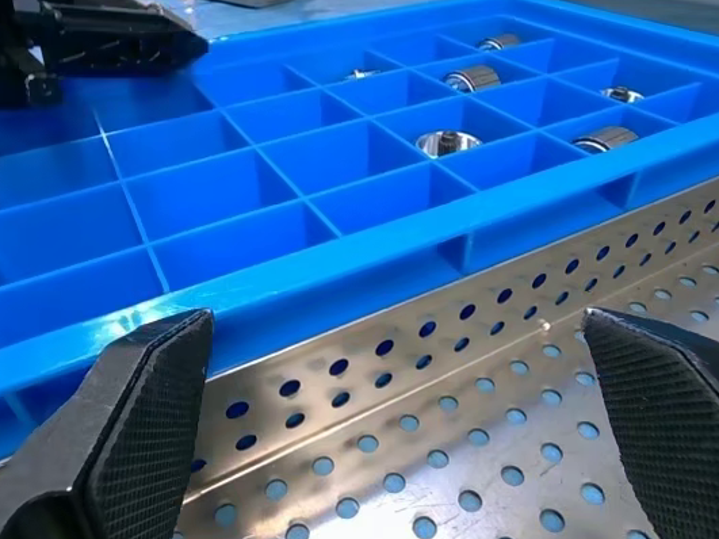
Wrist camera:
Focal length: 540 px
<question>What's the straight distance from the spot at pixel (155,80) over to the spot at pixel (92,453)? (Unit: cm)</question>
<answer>Around 25.8 centimetres</answer>
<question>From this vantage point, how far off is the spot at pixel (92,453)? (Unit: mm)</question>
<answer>Around 59 millimetres</answer>
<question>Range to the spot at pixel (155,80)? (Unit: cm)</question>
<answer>Around 27.4 centimetres</answer>
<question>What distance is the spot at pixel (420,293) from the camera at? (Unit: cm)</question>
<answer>Around 15.2 centimetres</answer>
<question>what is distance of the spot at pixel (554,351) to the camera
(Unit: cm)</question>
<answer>Around 19.2 centimetres</answer>
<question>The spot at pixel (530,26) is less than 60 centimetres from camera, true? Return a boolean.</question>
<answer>True</answer>
